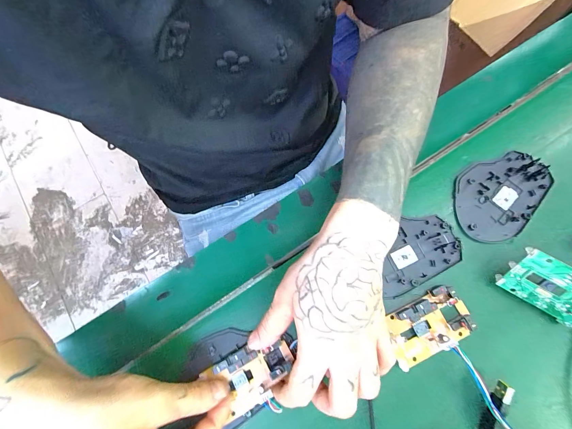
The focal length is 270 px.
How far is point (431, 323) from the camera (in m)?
0.23
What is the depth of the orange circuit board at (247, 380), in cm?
22.5
